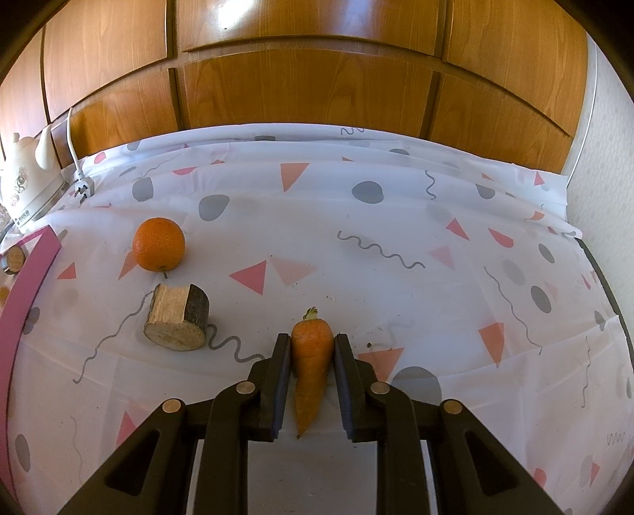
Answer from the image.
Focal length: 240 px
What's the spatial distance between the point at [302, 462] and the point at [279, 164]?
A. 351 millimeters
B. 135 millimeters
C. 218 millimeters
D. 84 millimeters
C
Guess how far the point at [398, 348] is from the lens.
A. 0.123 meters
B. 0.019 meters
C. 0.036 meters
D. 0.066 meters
A
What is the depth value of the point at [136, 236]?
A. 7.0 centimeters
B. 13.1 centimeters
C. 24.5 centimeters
B
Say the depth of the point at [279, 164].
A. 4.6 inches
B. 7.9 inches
B
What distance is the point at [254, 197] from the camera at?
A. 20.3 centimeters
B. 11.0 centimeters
A
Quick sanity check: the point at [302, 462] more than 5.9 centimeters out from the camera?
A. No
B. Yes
B
